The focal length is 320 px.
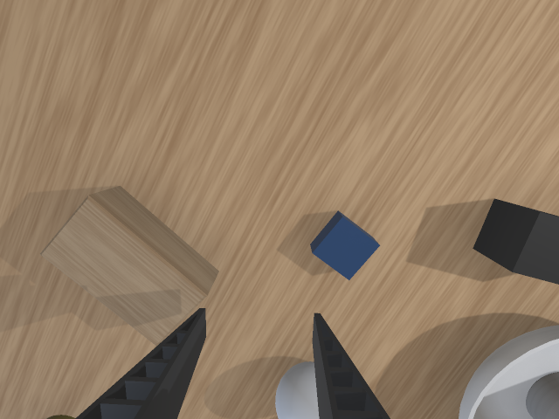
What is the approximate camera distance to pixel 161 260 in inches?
7.20

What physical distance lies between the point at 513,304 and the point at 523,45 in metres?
0.170

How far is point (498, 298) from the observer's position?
0.738ft

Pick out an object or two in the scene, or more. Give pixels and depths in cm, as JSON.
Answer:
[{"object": "ball", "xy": [298, 393], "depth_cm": 20.1}, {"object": "block", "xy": [343, 245], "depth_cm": 20.0}, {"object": "bowl", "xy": [515, 380], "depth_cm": 23.5}]

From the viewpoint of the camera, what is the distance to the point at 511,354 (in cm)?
19.5

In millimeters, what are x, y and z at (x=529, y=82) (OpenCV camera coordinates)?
(152, -77, 193)

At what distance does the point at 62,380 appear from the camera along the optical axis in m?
0.247

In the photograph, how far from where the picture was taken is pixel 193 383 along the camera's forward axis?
0.805 ft

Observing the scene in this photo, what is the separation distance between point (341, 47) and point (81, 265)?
20.0cm

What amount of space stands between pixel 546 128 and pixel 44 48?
31.3 cm

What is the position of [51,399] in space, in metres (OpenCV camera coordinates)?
(-0.179, 0.150, 0.251)

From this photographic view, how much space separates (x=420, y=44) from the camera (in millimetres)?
189

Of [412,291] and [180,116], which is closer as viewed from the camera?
[180,116]

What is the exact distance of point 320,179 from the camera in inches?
8.20

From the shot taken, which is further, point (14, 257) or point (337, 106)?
point (14, 257)

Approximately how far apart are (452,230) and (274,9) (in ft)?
0.589

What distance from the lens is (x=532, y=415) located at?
23.3 centimetres
